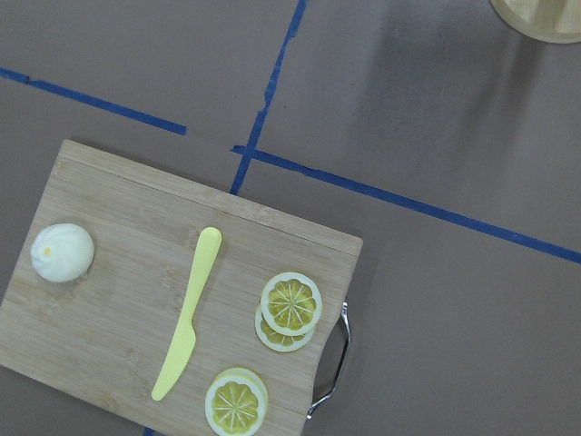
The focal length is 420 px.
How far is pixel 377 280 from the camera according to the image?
1.383 ft

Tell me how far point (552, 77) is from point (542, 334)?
25.6cm

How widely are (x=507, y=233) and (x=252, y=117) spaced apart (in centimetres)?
28.4

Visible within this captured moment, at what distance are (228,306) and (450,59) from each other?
0.34m

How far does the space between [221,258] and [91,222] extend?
0.456 ft

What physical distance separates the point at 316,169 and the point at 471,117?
0.545 feet

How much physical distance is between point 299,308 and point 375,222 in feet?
0.39

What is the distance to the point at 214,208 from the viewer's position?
41.5 cm

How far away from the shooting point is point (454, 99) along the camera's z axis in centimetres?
42.9

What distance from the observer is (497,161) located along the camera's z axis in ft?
1.38

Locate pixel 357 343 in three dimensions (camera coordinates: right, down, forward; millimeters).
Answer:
(66, 127, 417)

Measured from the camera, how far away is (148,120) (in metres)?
0.45

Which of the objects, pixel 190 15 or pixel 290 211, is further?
pixel 190 15

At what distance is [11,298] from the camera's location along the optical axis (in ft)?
1.36

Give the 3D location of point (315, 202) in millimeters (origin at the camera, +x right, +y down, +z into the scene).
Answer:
(26, -15, 431)

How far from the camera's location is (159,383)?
0.39 metres

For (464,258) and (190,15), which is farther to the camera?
(190,15)

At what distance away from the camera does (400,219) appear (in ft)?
1.39

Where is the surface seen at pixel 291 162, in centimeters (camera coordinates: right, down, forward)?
(0.1, -5.7, 43.6)

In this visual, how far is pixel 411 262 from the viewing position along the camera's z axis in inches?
16.56

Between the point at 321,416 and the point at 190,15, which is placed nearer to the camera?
the point at 321,416
